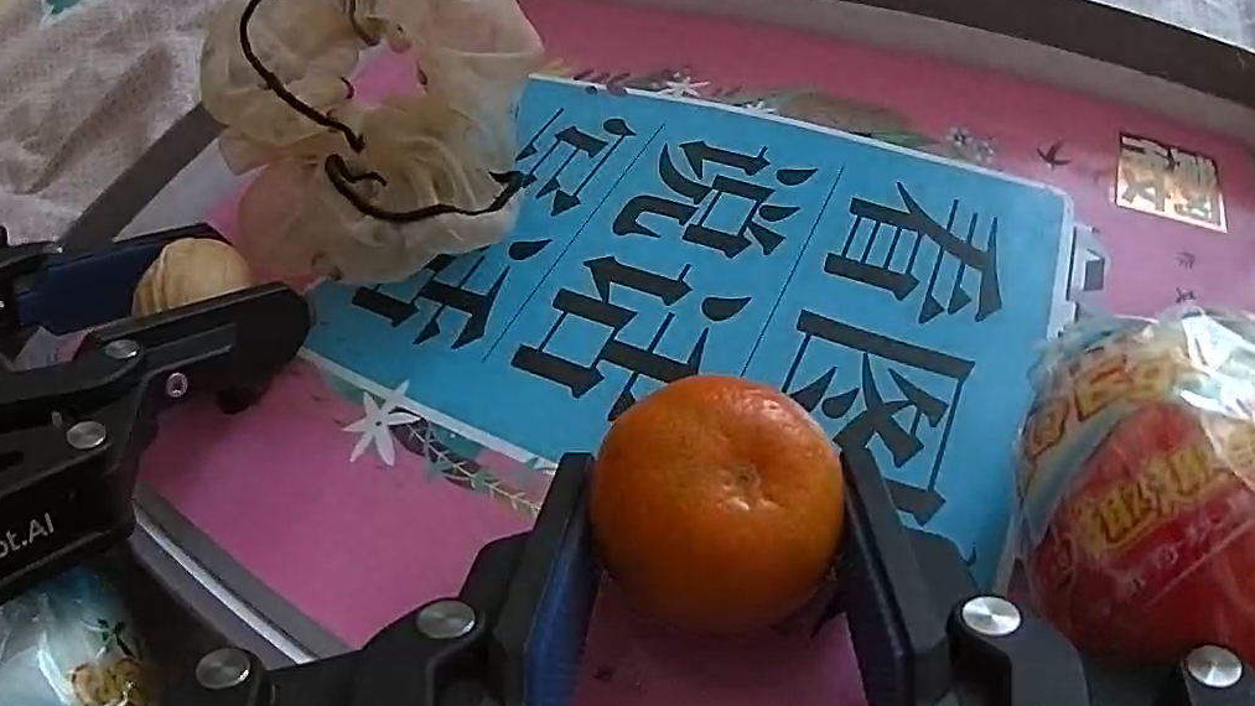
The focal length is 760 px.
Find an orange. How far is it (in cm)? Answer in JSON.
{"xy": [717, 493], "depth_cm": 9.5}
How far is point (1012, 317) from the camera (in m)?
0.154
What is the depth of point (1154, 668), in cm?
6.9
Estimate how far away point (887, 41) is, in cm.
22.2
